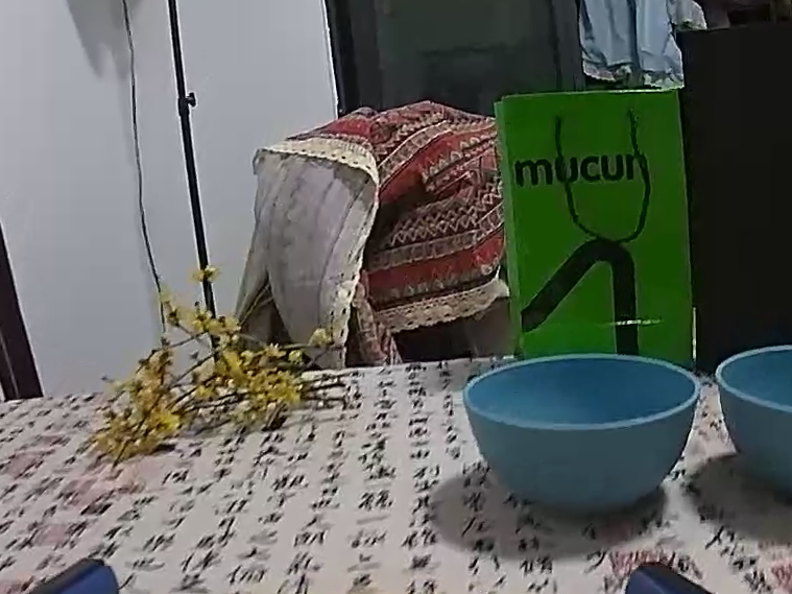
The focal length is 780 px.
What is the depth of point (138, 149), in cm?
193.9
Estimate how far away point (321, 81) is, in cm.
202.1
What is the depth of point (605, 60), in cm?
262.7
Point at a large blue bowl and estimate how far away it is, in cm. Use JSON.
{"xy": [577, 433], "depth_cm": 41.9}
